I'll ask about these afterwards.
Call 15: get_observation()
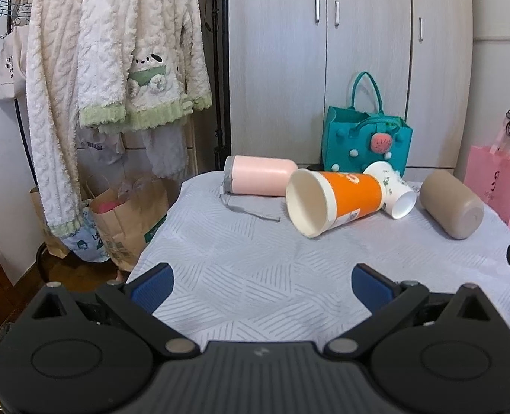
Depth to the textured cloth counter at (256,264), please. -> 31.9cm or so.
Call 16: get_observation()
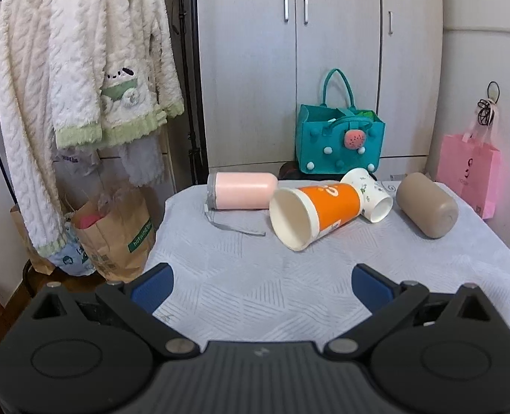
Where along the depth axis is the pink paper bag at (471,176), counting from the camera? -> Approximately 82.2cm.
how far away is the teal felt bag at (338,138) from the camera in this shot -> Close to 87.7cm.
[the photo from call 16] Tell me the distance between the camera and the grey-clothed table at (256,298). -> About 31.8cm from the camera.
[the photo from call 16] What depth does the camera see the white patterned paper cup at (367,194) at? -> I'd estimate 43.0cm.
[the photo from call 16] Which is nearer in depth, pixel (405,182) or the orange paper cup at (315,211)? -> Pretty sure it's the orange paper cup at (315,211).
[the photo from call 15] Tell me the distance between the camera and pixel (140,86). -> Around 63.0cm.
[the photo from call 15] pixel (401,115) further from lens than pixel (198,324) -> yes
